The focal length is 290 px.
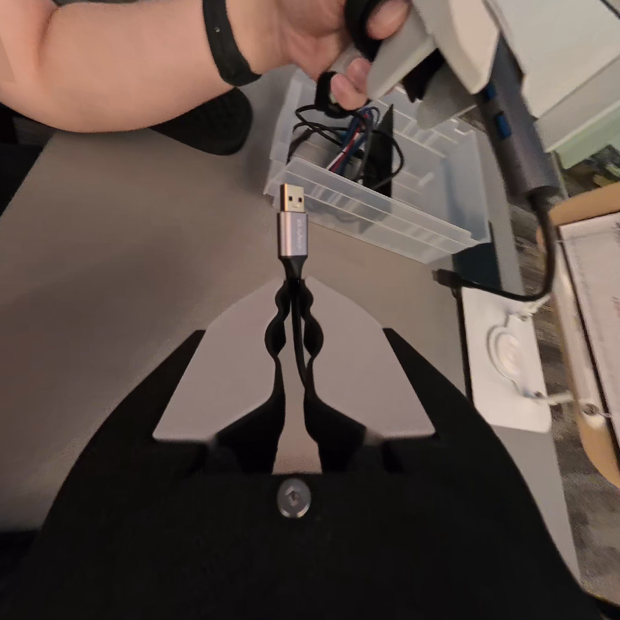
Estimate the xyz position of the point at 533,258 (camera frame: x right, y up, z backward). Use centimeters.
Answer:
(155.9, 36.7, -206.9)

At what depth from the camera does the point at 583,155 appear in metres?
2.720

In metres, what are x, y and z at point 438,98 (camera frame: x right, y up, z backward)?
(0.084, 0.139, -0.186)

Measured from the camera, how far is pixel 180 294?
0.301 metres

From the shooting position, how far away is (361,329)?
3.85 inches

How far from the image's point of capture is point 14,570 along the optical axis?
0.190 metres

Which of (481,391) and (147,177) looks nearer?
(147,177)

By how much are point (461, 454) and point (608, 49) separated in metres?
3.783

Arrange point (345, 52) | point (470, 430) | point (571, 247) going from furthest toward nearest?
point (571, 247)
point (345, 52)
point (470, 430)

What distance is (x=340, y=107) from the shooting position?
0.736ft

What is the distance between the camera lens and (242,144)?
38.2 centimetres

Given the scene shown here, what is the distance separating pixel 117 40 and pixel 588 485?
238.5cm

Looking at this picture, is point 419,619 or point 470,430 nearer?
point 419,619

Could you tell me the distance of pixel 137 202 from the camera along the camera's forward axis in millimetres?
308

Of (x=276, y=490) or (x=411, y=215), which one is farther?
(x=411, y=215)

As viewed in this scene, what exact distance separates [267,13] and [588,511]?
228.6 centimetres

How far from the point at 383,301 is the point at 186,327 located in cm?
26.4

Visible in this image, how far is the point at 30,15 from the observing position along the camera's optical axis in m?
0.222

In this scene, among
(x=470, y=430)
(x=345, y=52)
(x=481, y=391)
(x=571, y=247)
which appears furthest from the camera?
(x=481, y=391)

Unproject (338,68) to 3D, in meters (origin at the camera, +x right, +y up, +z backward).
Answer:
(0.021, 0.180, -0.207)

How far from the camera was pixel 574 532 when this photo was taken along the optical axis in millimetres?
1445

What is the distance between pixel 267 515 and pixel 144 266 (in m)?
0.308

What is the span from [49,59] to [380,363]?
374 millimetres
